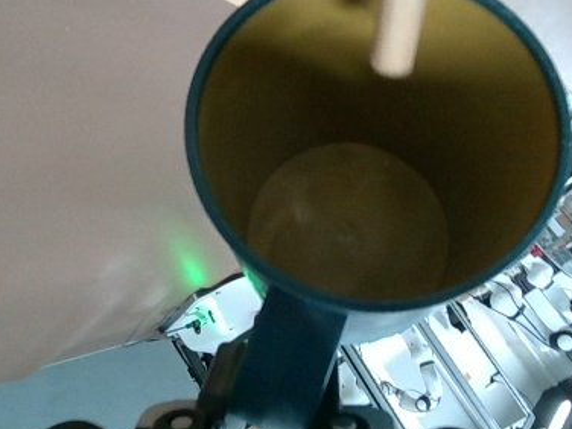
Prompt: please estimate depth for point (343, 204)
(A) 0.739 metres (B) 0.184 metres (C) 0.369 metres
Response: (B)

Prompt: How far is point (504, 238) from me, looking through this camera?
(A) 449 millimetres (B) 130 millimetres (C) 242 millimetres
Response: (B)

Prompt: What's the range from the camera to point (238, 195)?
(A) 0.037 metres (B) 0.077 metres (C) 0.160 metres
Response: (C)

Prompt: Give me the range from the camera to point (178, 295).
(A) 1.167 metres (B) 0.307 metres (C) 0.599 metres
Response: (A)

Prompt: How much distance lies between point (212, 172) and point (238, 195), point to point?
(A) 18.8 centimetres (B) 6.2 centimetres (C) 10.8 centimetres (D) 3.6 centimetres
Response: (D)

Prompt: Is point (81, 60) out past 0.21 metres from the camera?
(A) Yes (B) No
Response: (A)

